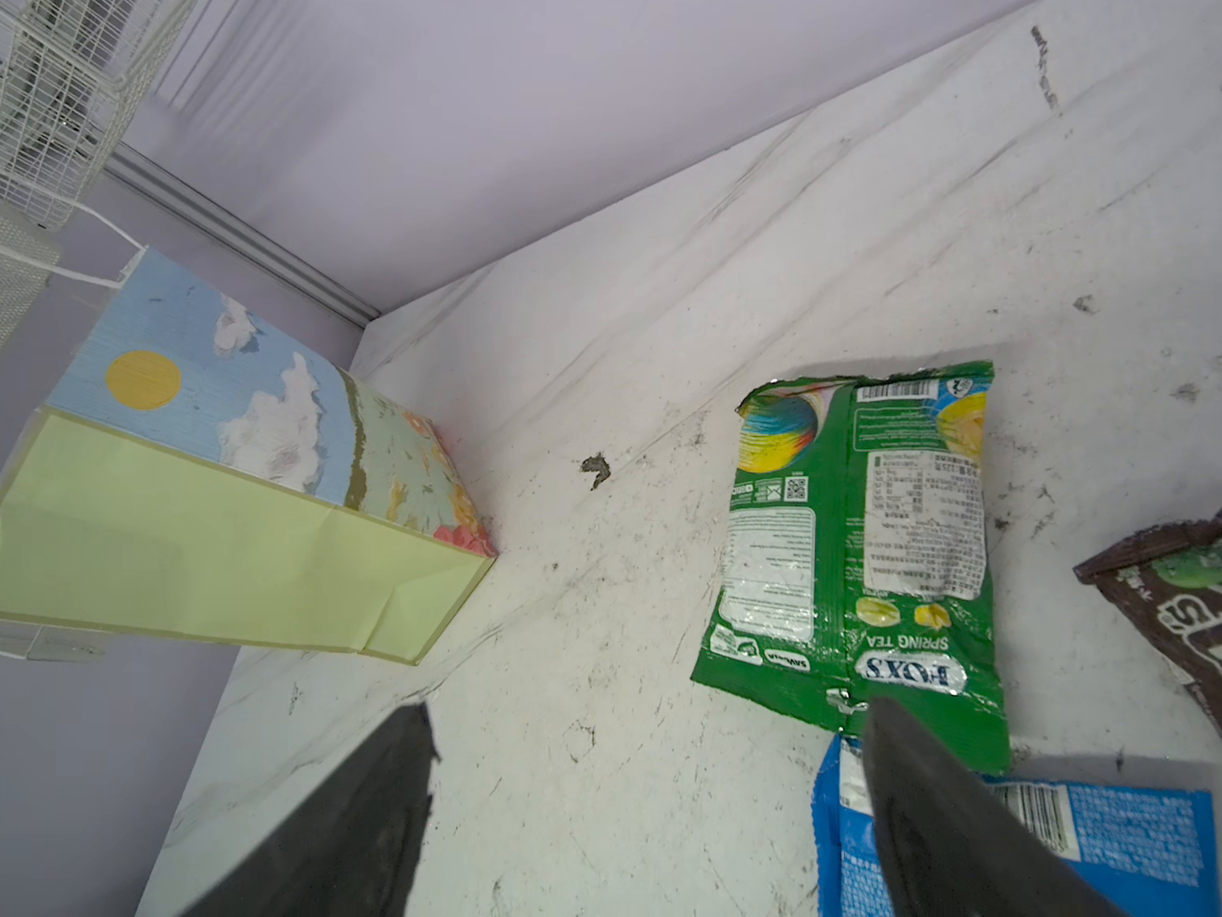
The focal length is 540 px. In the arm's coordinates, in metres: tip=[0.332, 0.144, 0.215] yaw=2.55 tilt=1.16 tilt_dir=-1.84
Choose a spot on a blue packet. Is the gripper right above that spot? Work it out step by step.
Blue packet: pixel (1113, 838)
Going straight down, the gripper lands at: (913, 769)
Gap right in the picture ≈ 0.060 m
Gap up in the picture ≈ -0.020 m
Picture right, in the arm's axes = (cos(yaw), sin(yaw)) = (cos(2.55), sin(2.55)) = (-0.830, 0.558)
Picture up, in the arm's axes = (-sin(yaw), cos(yaw)) = (-0.558, -0.830)
Move = gap right × picture right + gap up × picture up = 0.060 × (-0.830, 0.558) + (-0.020) × (-0.558, -0.830) = (-0.039, 0.050) m
Target = tip + move = (0.332, 0.144) + (-0.039, 0.050) = (0.293, 0.194) m
Distance to move = √((-0.039)² + 0.050²) = 0.063 m
Lined up (within 0.02 m)? 0.063 ≥ 0.02, so no
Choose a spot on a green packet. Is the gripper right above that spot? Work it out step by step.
Green packet: pixel (852, 538)
Going straight down, the gripper lands at: (913, 769)
Gap right in the picture ≈ 0.004 m
Gap up in the picture ≈ 0.085 m
Picture right, in the arm's axes = (cos(yaw), sin(yaw)) = (cos(2.55), sin(2.55)) = (-0.830, 0.558)
Picture up, in the arm's axes = (-sin(yaw), cos(yaw)) = (-0.558, -0.830)
Move = gap right × picture right + gap up × picture up = 0.004 × (-0.830, 0.558) + 0.085 × (-0.558, -0.830) = (-0.051, -0.068) m
Target = tip + move = (0.332, 0.144) + (-0.051, -0.068) = (0.281, 0.076) m
Distance to move = √((-0.051)² + (-0.068)²) = 0.085 m
Lined up (within 0.02 m)? 0.085 ≥ 0.02, so no
